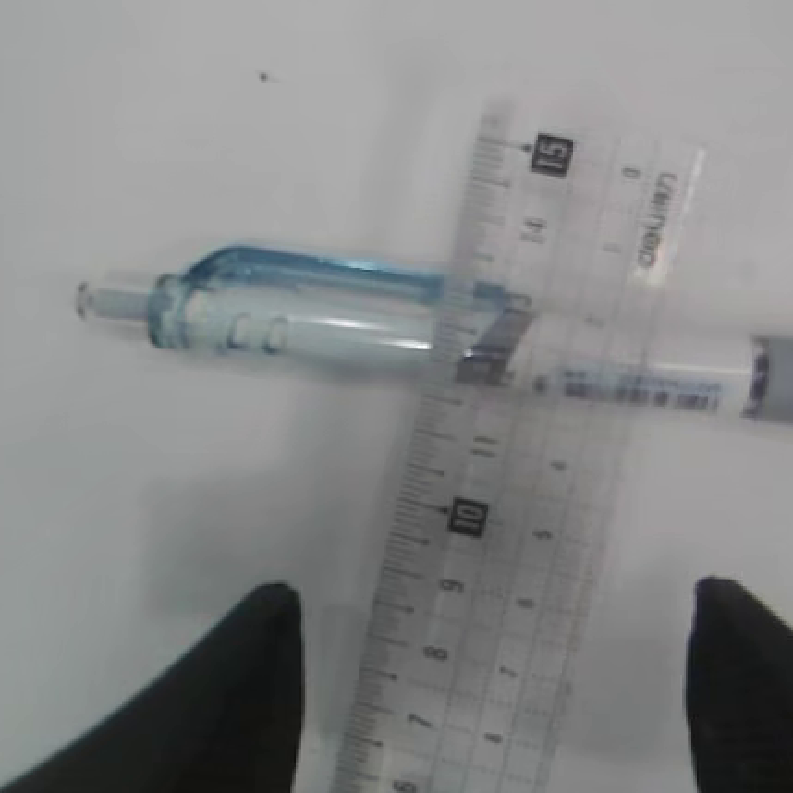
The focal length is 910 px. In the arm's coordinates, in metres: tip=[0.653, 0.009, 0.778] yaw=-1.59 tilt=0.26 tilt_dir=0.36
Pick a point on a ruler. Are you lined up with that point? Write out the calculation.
Ruler: at (496, 551)
Going straight down, the gripper lands at: (501, 617)
Offset right in the image ≈ -0.001 m
Offset up in the image ≈ 0.010 m
Image right, in the arm's axes = (cos(yaw), sin(yaw)) = (cos(-1.59), sin(-1.59)) = (-0.019, -1.000)
Image up, in the arm's axes = (-sin(yaw), cos(yaw)) = (1.000, -0.019)
Move = offset right × image right + offset up × image up = -0.001 × (-0.019, -1.000) + 0.010 × (1.000, -0.019) = (0.010, 0.001) m
Target = tip + move = (0.653, 0.009) + (0.010, 0.001) = (0.663, 0.010) m
Length of the move = √(0.010² + 0.001²) = 0.010 m
Lined up (within 0.02 m)? 0.010 < 0.02, so yes
